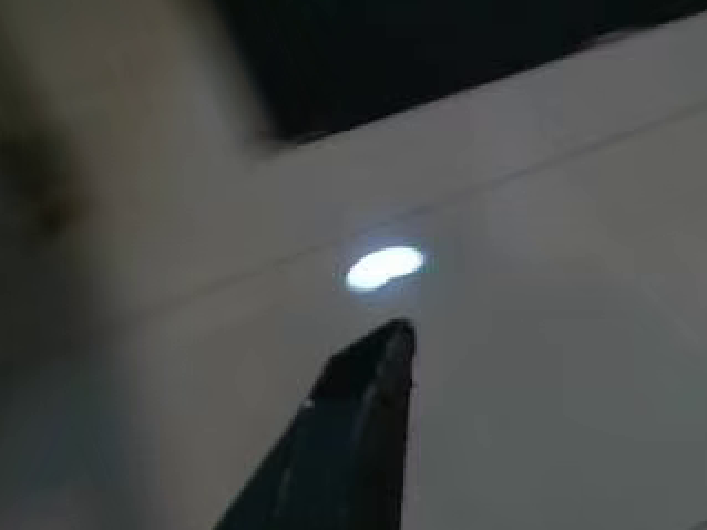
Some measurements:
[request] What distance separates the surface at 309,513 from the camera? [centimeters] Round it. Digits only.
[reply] 8
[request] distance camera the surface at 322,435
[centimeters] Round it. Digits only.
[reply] 9
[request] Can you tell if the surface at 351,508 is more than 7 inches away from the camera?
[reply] no
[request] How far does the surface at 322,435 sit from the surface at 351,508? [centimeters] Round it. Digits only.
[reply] 1
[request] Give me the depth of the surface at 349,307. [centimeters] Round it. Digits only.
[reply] 113
